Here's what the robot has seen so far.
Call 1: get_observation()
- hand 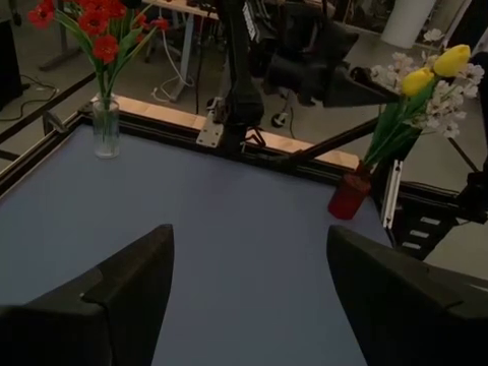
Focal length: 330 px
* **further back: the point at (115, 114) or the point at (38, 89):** point at (38, 89)
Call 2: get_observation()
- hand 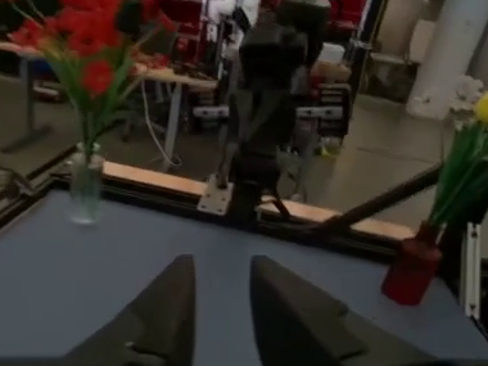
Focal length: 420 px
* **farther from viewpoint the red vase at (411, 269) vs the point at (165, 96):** point at (165, 96)
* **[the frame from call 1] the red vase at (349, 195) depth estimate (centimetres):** 67.5
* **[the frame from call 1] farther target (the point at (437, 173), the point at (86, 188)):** point at (437, 173)
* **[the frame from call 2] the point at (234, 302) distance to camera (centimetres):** 56.0
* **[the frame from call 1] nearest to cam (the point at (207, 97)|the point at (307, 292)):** point at (307, 292)
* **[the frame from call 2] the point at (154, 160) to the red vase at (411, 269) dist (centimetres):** 288.5
